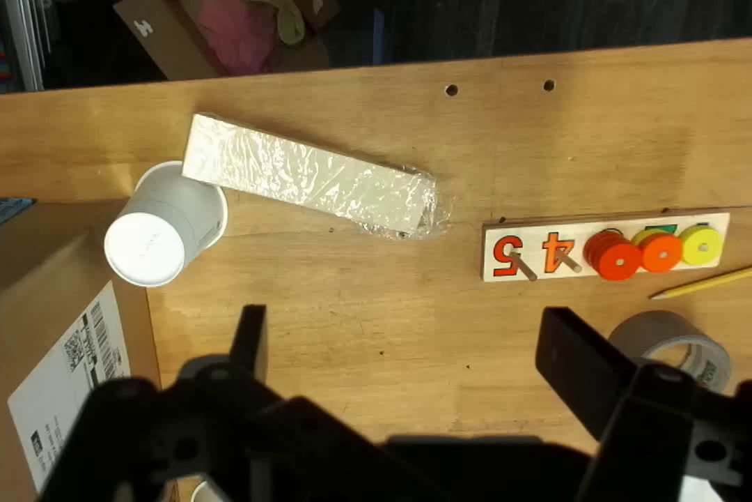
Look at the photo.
The real width of the round red-orange block located at <660, 246> is roughly 4 cm.
The small wooden peg board located at <533, 238> and the round red-orange block located at <660, 246> sit about 11 cm from each other.
